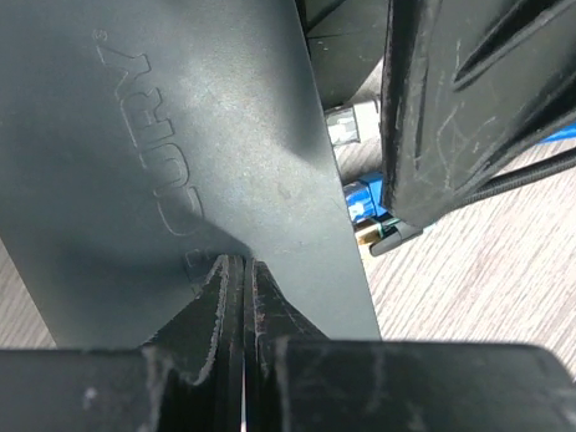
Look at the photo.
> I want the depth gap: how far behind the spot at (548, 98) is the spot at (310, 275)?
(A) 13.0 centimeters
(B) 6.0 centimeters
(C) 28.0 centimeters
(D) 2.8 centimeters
B
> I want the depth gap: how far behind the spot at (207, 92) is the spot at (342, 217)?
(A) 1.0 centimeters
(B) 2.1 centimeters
B
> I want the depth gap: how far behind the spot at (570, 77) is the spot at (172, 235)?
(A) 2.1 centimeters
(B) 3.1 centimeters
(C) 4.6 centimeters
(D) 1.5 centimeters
C
